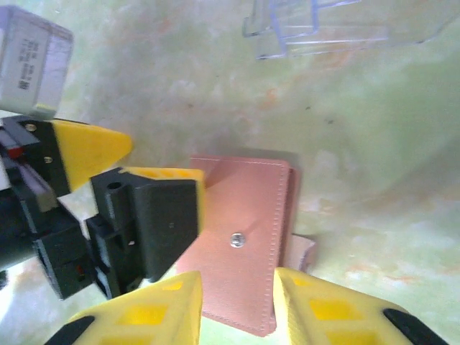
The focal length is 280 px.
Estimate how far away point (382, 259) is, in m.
0.151
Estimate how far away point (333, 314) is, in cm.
7.2
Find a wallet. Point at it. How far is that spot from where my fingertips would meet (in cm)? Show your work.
Where the fingertips would meet: at (237, 282), depth ≈ 9.3 cm
Wallet: at (248, 215), depth ≈ 17.9 cm
Forward = object depth - fingertip depth = 17.9 - 9.3 = 8.6 cm
Right of the fingertips ≈ 0.9 cm
Down from the fingertips ≈ -0.9 cm
Total distance = √(forward² + right² + down²) = √(8.6² + 0.9² + (-0.9)²) = 8.7 cm
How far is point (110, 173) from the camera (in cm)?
13.1
